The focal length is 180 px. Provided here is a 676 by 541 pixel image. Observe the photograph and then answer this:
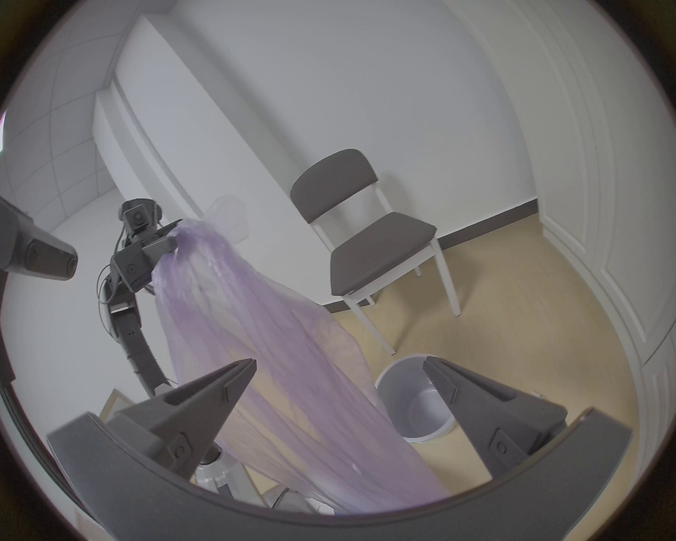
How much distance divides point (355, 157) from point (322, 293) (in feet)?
2.603

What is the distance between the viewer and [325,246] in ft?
3.054

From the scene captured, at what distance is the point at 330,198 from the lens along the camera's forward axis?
30.90 inches

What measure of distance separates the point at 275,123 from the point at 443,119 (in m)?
0.877

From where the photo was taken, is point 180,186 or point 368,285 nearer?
point 368,285

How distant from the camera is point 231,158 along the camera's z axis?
2.435 feet

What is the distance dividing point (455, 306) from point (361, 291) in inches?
16.54

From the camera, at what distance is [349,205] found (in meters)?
1.044

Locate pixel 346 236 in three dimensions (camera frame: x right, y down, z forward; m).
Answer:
(0.056, -0.227, 1.172)

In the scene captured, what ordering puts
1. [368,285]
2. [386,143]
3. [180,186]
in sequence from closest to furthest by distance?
[368,285]
[386,143]
[180,186]

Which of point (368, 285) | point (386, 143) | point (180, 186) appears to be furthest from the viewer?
point (180, 186)

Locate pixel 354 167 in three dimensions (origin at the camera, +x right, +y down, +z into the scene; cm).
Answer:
(7.5, -45.5, 73.3)

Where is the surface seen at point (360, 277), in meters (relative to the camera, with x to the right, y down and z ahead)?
(0.068, 0.017, 0.550)

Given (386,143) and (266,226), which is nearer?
(386,143)

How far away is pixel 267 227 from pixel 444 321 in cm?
99.6

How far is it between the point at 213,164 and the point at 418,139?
3.521 ft

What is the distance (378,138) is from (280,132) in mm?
550

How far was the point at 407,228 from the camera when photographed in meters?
0.598

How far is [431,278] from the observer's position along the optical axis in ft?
3.088

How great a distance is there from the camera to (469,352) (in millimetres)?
542

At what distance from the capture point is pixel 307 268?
3.467ft

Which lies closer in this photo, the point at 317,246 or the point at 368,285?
the point at 368,285

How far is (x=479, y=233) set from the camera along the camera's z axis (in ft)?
2.983
